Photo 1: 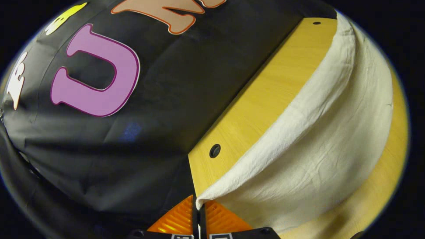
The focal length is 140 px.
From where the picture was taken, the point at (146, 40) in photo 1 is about 12.4 inches away.
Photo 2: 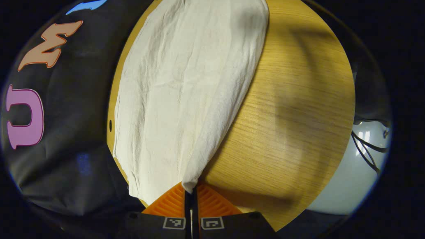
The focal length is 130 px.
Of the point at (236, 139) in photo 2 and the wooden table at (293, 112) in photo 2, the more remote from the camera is the point at (236, 139) in photo 2.
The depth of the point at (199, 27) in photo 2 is 5.3 inches.
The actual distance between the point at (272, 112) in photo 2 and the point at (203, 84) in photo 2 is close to 2.9 inches.
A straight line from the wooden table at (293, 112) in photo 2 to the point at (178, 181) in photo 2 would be 5.9 inches long.
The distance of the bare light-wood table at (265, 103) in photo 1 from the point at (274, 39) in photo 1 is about 14.7 inches.
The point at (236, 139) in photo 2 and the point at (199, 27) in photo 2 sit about 6.4 inches from each other.
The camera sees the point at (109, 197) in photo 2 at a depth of 16.0 inches.
